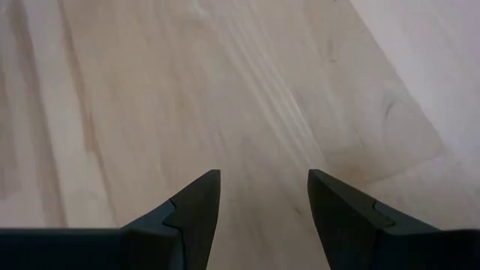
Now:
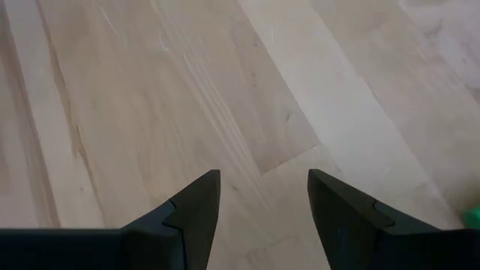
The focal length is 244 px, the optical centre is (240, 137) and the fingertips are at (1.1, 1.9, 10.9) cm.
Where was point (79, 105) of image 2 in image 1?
[94, 89]
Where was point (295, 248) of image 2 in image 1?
out of view
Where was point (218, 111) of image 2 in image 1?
[276, 97]
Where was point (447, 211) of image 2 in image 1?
out of view
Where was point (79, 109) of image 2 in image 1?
[93, 95]
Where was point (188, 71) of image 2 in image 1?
[234, 43]
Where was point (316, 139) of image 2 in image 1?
[438, 144]
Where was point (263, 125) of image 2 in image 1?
[346, 119]
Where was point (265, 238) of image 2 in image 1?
out of view
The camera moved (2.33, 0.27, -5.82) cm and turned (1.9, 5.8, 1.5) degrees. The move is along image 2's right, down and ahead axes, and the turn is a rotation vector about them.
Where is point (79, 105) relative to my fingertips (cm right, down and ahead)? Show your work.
Same point in image 1: (94, 89)
Lens distortion: small
With the camera's turn undone = (94, 89) rotated by (-1.9, -5.8, -1.5) degrees = (58, 99)
Parallax in x = 58 − 79 = -21 px
Pixels from centre = 58 − 240 = -182 px
Depth = (focal length × move right − pixels from centre × move ahead) ÷ parallax = (244 × 2.33 − (-182) × (-5.82)) ÷ (-21) = (568.52 − 1059.24) ÷ (-21) = -490.72 ÷ (-21) = 23.4 cm
Right of the camera ≈ -15.6 cm
Down from the camera ≈ -3.1 cm
From the fingertips = (right, down, depth) − fingertips = (-15.6, -3.1, 23.4) − (1.1, 1.9, 10.9) = (-16.7, -5.0, 12.5) cm
Between the fingers? no
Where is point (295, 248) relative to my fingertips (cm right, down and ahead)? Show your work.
Same point in image 1: out of view, so can't triangulate
Depth by eye ≈ 16.6 cm
Right of the camera ≈ 3.7 cm
Down from the camera ≈ 7.7 cm
From the fingertips = (right, down, depth) − fingertips = (3.7, 7.7, 16.6) − (1.1, 1.9, 10.9) = (2.6, 5.8, 5.7) cm
Between the fingers? no
